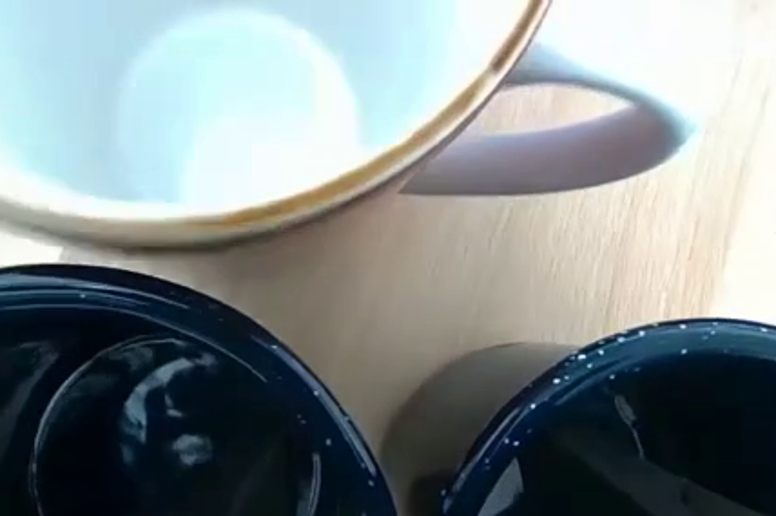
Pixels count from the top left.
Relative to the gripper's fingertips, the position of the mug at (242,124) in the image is higher.
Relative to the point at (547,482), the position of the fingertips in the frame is higher.
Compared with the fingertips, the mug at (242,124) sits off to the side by 45 mm left.
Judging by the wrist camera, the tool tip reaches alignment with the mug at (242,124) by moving up.
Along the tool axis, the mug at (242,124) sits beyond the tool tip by 80 mm.
